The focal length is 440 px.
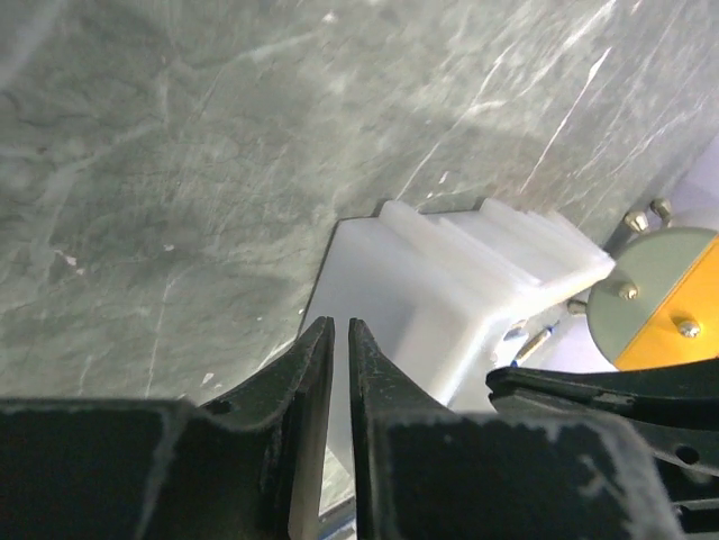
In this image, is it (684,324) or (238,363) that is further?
(684,324)

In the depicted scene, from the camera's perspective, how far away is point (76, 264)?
0.391 ft

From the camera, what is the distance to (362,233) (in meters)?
0.177

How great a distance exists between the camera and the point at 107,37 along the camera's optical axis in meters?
0.095

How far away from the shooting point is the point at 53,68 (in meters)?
0.092

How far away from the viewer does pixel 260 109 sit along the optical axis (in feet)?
0.427

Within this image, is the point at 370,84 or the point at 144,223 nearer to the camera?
the point at 144,223

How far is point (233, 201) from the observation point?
0.468 feet

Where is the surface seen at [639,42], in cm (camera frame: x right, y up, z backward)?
(18.7, 15.3, -28.9)

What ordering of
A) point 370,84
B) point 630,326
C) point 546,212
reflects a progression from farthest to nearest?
1. point 630,326
2. point 546,212
3. point 370,84

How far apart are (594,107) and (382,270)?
236mm

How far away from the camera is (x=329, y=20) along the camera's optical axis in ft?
0.422

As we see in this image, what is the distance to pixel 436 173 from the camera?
0.701 feet

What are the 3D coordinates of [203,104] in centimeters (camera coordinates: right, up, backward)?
(-4.2, 4.5, -11.8)

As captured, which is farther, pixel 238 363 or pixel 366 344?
pixel 238 363

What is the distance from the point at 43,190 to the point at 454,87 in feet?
0.504

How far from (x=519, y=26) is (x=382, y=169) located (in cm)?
8.9

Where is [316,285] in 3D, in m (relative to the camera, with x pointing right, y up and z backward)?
(-0.019, -0.006, -0.200)

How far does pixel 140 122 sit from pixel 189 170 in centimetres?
1.9

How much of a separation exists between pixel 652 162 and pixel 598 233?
9.8 cm

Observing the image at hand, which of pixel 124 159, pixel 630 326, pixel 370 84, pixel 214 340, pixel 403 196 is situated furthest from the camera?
pixel 630 326

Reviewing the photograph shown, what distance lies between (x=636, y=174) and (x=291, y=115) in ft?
1.603

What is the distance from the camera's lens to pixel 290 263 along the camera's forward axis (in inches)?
7.05
